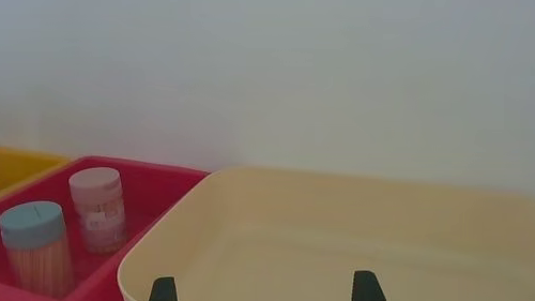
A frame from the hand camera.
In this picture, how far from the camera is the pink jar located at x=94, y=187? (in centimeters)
~40.4 cm
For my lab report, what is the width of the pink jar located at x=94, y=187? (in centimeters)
~4.3 cm
